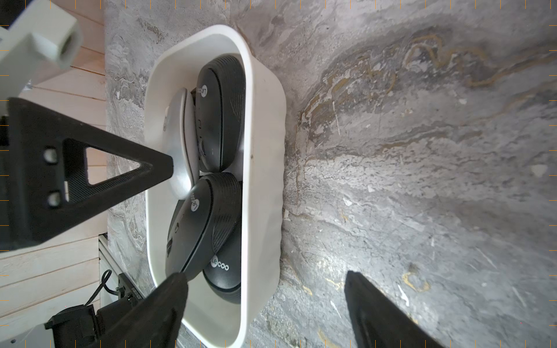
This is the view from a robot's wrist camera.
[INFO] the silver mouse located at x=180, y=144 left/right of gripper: left
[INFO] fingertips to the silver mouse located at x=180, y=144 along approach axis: 10 cm
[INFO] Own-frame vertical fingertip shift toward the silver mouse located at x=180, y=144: up
